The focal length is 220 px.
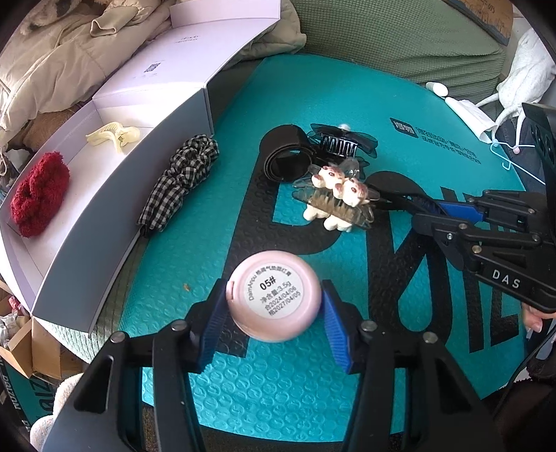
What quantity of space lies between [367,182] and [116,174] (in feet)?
0.655

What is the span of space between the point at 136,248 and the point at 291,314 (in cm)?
12.5

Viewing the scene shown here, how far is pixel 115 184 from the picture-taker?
0.108 meters

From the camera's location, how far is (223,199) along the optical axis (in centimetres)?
16.4

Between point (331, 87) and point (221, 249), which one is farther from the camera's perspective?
point (331, 87)

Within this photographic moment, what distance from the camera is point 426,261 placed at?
0.145m

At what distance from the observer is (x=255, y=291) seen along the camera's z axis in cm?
10.2

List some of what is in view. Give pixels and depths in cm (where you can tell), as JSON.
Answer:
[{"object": "rolled black band", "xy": [286, 160]}, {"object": "red scrunchie", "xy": [40, 195]}, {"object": "checked scrunchie", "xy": [179, 181], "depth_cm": 14.8}, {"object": "open white box", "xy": [102, 227], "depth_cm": 10.5}, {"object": "round pink compact", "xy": [274, 297], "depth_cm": 10.0}, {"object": "black bow clip", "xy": [339, 144], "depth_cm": 16.8}]

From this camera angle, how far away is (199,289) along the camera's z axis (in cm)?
12.6

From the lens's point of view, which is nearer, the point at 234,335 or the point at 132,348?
the point at 132,348

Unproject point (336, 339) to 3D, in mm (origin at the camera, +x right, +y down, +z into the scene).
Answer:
(25, 49, 82)

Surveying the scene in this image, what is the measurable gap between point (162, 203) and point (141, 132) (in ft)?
0.499

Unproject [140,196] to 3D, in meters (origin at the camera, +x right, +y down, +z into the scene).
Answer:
(-0.101, -0.022, 0.135)

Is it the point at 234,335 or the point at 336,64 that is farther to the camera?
the point at 336,64

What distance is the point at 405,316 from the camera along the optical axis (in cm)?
12.2

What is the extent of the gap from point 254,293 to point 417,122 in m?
0.346

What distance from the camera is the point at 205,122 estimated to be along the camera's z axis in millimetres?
188

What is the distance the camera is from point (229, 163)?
0.611 feet
